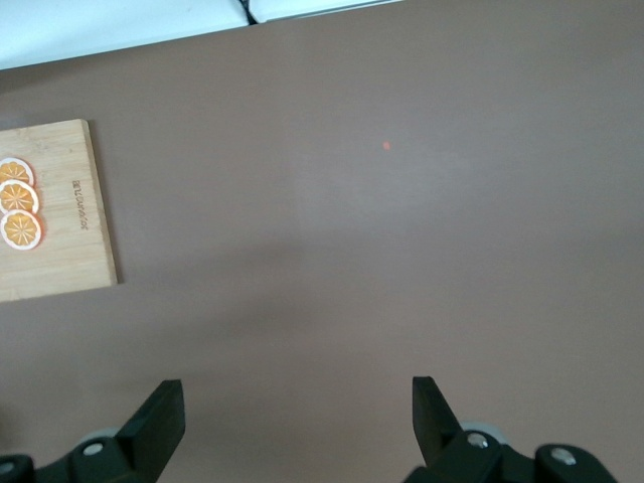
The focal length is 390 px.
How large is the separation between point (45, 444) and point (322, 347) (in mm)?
458

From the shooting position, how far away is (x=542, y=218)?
0.554m

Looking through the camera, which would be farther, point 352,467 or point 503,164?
point 352,467

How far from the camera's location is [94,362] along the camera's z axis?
0.588 metres

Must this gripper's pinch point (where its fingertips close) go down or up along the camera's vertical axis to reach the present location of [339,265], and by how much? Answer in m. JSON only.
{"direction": "up", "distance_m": 0.028}

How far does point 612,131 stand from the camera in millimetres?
542

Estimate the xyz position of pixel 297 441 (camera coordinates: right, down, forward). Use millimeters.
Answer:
(-41, 301, 589)

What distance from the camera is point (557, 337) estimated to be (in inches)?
22.30

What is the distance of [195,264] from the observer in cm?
57.2

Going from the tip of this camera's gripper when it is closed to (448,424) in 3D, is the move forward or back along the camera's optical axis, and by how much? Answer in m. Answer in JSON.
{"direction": "back", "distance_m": 0.049}

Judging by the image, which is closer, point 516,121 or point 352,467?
point 516,121

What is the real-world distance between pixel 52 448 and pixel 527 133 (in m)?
0.854

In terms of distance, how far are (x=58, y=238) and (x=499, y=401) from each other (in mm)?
690

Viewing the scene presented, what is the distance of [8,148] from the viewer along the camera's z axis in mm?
551

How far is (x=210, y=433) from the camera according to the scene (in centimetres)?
59.2

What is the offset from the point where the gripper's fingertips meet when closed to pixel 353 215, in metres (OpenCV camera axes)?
(0.053, -0.099, 0.397)

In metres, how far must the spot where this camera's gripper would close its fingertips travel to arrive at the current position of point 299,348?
0.426

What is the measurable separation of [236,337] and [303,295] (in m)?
0.118

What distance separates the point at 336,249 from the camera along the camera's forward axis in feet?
1.854

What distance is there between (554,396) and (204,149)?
0.630 m

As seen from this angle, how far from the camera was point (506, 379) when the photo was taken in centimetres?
57.3

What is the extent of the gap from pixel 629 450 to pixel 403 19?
0.710 meters

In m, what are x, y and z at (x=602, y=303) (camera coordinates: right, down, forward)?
(0.404, 0.088, 0.561)

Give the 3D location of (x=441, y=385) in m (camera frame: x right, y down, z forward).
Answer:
(0.173, 0.212, 0.576)
